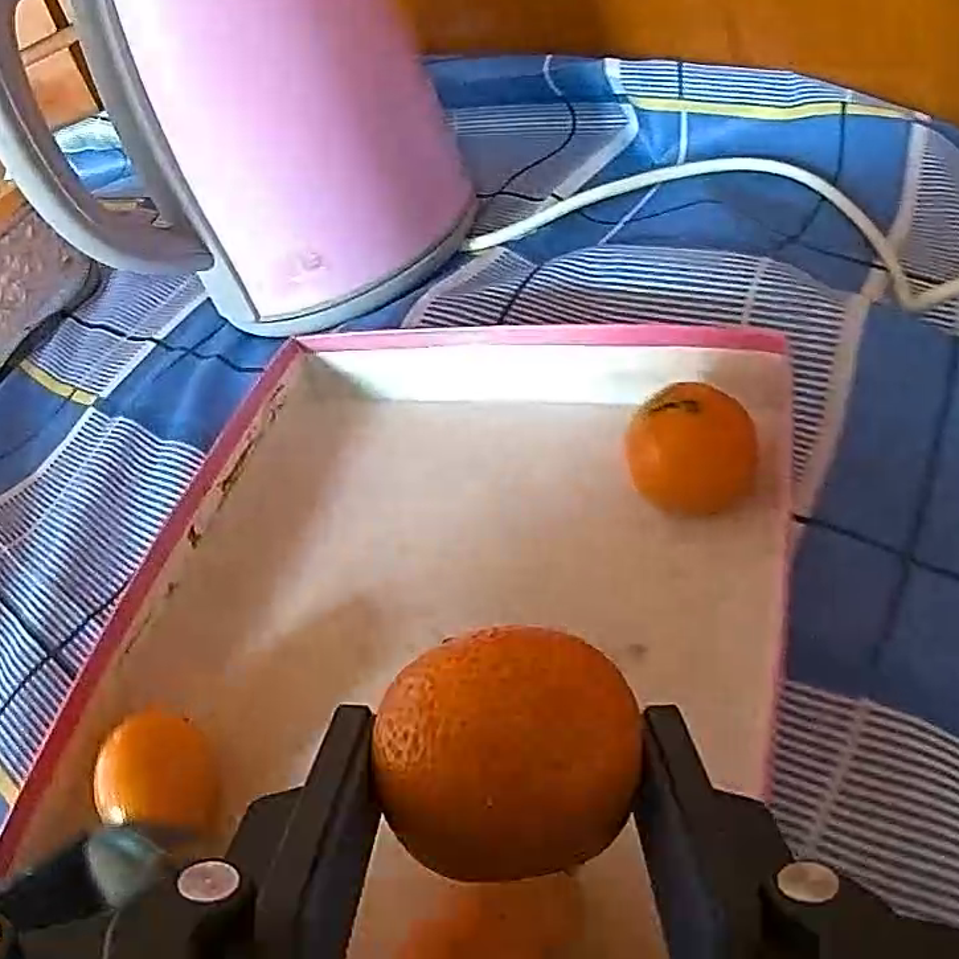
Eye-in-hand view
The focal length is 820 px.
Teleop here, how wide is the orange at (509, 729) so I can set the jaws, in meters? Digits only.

0.035

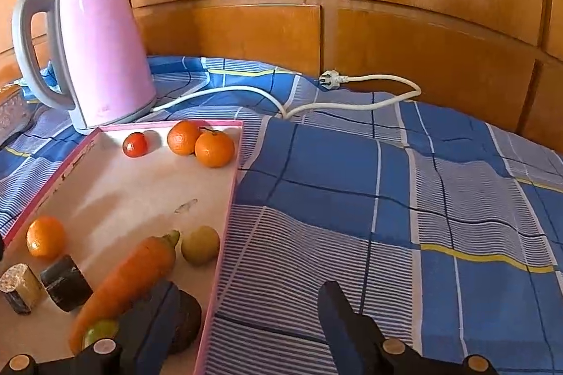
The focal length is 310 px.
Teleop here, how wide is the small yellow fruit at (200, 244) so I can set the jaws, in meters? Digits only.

0.029

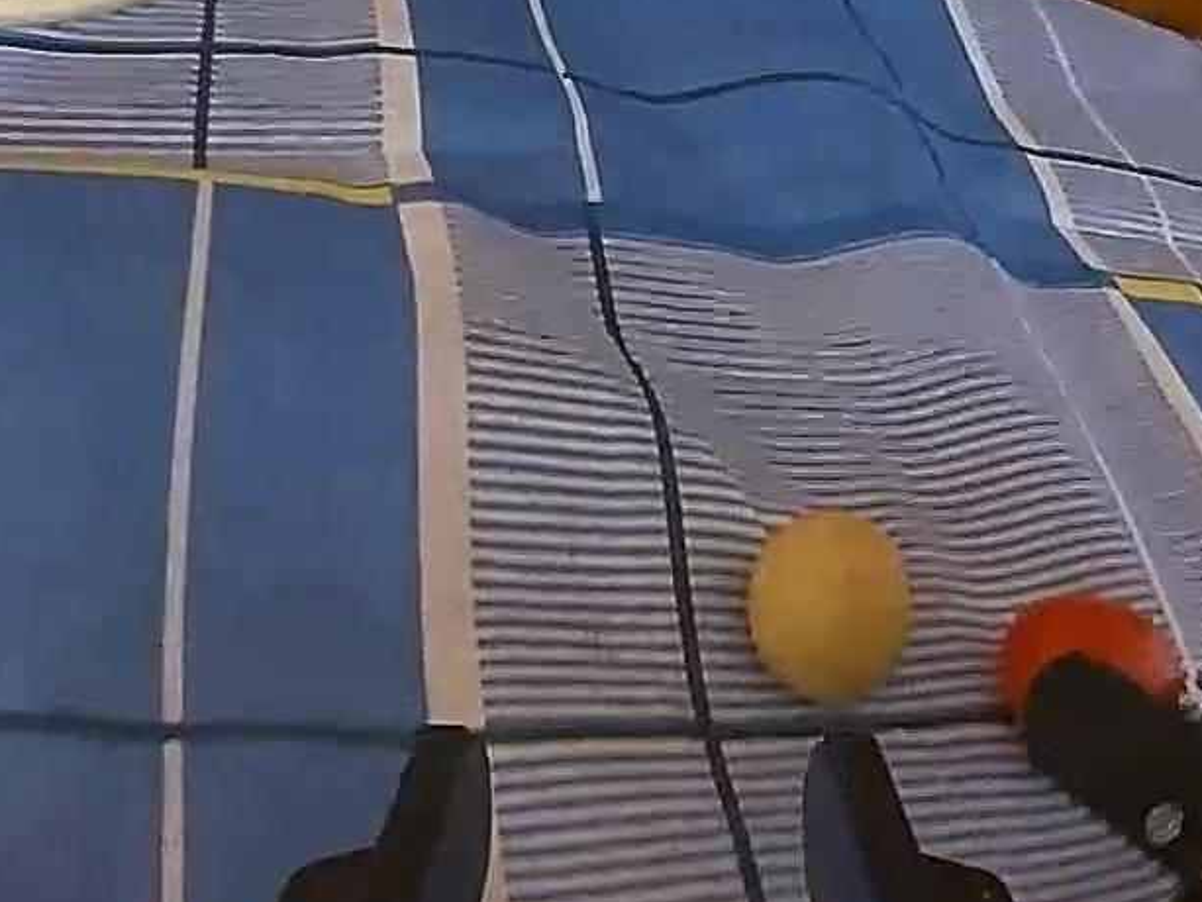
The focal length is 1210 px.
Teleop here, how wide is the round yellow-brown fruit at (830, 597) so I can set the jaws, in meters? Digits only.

0.025

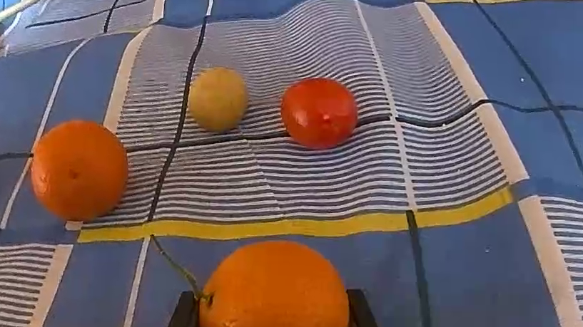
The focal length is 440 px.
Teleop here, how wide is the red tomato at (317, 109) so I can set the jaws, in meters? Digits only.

0.029

